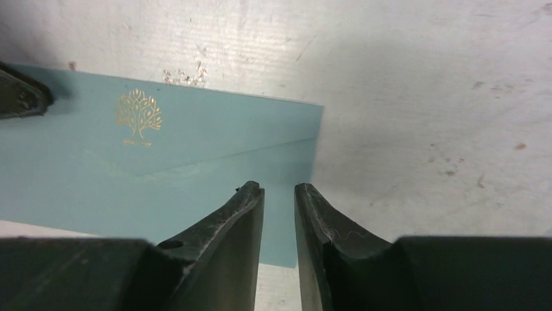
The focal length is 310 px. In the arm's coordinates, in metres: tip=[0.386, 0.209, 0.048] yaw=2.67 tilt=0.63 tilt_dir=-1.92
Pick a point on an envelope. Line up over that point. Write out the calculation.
Envelope: at (119, 167)
Going straight down, the gripper lands at: (284, 163)
Gap right in the image ≈ -0.109 m
Gap up in the image ≈ -0.006 m
Image right, in the arm's axes = (cos(yaw), sin(yaw)) = (cos(2.67), sin(2.67)) = (-0.891, 0.454)
Image up, in the arm's axes = (-sin(yaw), cos(yaw)) = (-0.454, -0.891)
Move = gap right * image right + gap up * image up = -0.109 * (-0.891, 0.454) + (-0.006) * (-0.454, -0.891) = (0.100, -0.044) m
Target = tip + move = (0.386, 0.209) + (0.100, -0.044) = (0.486, 0.165) m
Length of the move = sqrt(0.100^2 + (-0.044)^2) = 0.109 m
Already lined up (within 0.02 m)? 0.109 >= 0.02, so no
